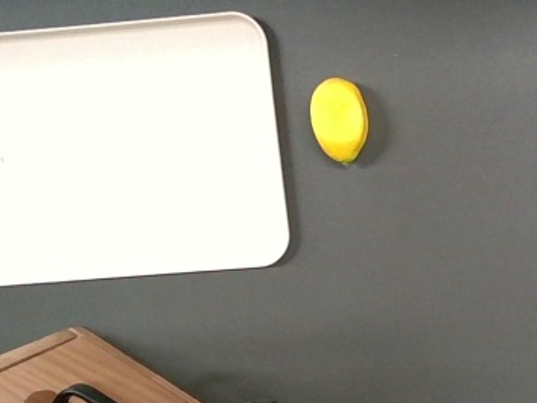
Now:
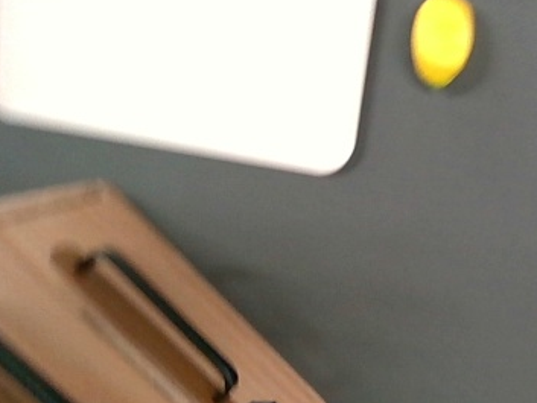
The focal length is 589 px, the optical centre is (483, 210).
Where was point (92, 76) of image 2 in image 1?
[43, 233]
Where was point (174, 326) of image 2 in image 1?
out of view
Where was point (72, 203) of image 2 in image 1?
[44, 351]
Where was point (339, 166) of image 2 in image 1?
[282, 255]
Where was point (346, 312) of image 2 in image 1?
[321, 390]
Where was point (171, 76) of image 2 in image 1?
[112, 215]
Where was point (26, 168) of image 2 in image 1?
[2, 330]
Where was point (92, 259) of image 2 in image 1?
[65, 397]
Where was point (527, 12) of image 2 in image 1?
[410, 76]
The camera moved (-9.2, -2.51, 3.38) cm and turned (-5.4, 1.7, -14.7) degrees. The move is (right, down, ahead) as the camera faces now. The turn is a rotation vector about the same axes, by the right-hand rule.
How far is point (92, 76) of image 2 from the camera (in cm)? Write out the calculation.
Match in image 1: (43, 233)
Lens distortion: too large to triangulate
Depth ≈ 58.7 cm
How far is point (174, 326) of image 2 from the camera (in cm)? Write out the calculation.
Match in image 1: out of view, so can't triangulate
Depth ≈ 51.9 cm
